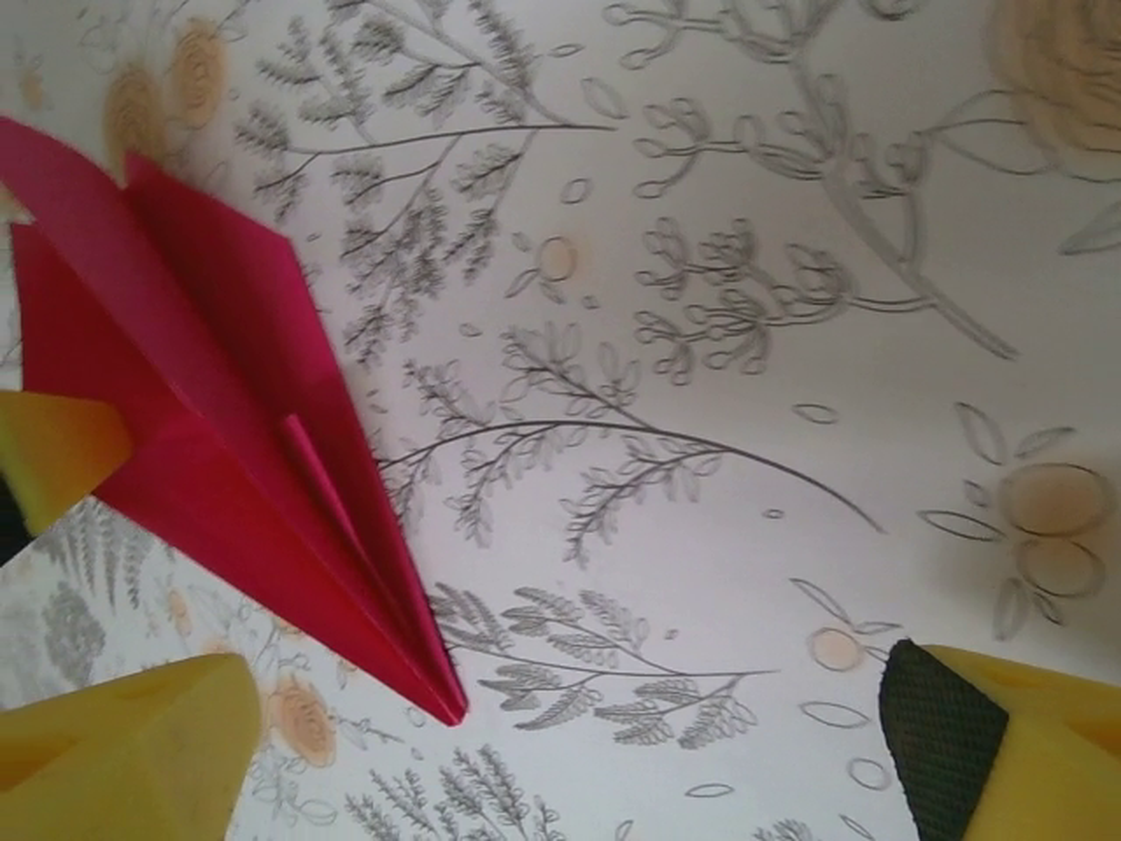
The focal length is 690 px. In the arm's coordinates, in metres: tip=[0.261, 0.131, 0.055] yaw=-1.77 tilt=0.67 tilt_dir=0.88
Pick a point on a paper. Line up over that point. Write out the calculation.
Paper: pixel (188, 316)
Spot straight below the gripper: (708, 576)
Error right in the picture ≈ -0.145 m
Error up in the picture ≈ 0.052 m
Picture right, in the arm's axes = (cos(yaw), sin(yaw)) = (cos(-1.77), sin(-1.77)) = (-0.198, -0.980)
Picture up, in the arm's axes = (-sin(yaw), cos(yaw)) = (0.980, -0.198)
Move = error right × picture right + error up × picture up = -0.145 × (-0.198, -0.980) + 0.052 × (0.980, -0.198) = (0.080, 0.132) m
Target = tip + move = (0.261, 0.131) + (0.080, 0.132) = (0.341, 0.263) m
Length of the move = √(0.080² + 0.132²) = 0.154 m
Lined up before moving (within 0.02 m)? 0.154 ≥ 0.02, so no
